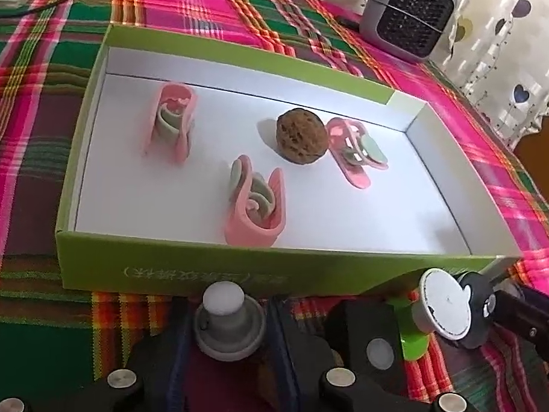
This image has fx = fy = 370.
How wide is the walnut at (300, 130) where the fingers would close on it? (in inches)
Just about 1.1in.
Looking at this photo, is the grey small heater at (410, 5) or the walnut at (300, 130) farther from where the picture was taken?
The grey small heater, by depth.
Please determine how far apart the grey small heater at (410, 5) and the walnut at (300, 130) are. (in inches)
roughly 13.5in
